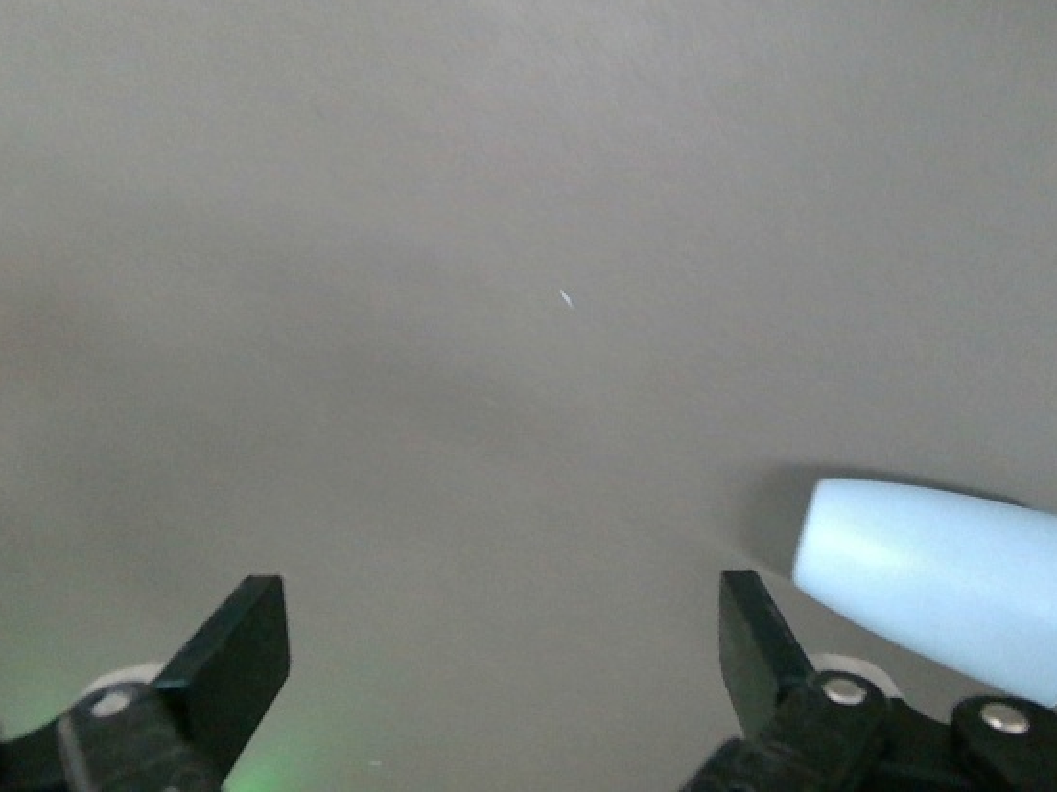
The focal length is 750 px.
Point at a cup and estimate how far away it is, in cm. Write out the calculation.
Pixel: (975, 582)
Endpoints: (925, 655), (967, 498)
Size in pixels = sqrt((967 - 925)**2 + (655 - 498)**2) = 163 px
True size ~ 6.8 cm
Depth = focal length * true size / size in pixels = 750 * 6.8 / 163 = 31.3 cm
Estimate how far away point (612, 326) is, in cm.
39.6
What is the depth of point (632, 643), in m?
0.416
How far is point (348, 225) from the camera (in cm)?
44.6
